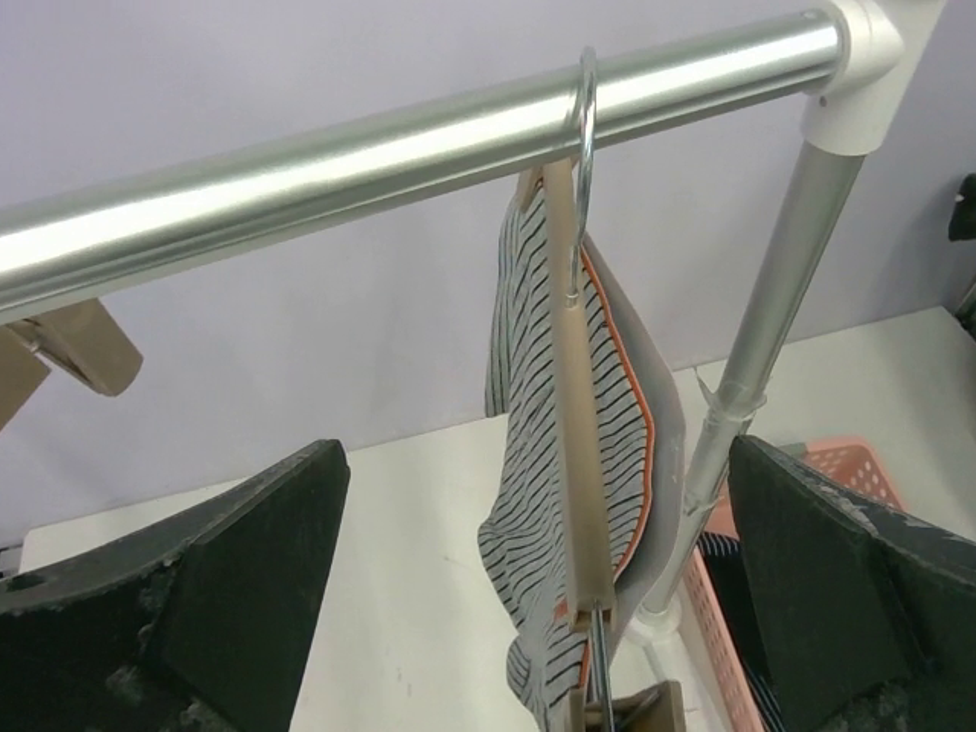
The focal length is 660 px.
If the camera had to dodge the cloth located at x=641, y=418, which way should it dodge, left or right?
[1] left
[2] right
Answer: [1]
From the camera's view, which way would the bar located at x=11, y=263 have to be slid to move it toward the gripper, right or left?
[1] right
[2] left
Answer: [1]
